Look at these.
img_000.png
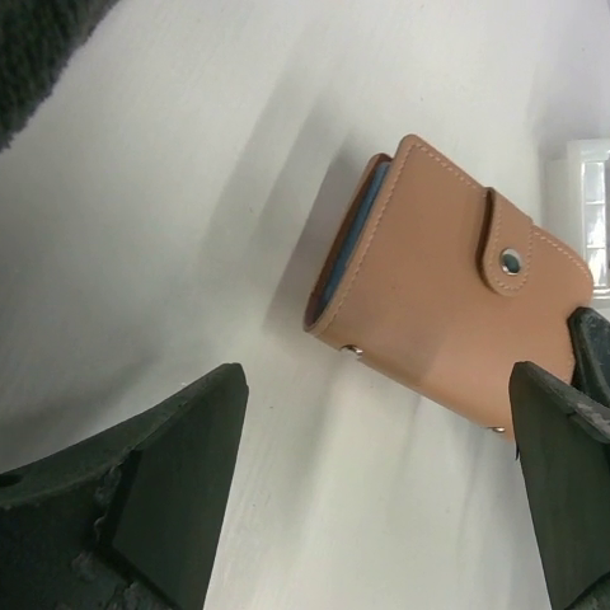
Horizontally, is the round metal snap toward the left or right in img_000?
Right.

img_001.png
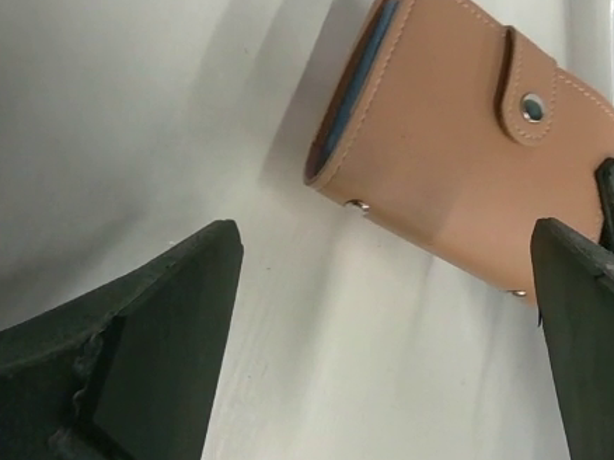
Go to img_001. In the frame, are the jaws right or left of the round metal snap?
Left.

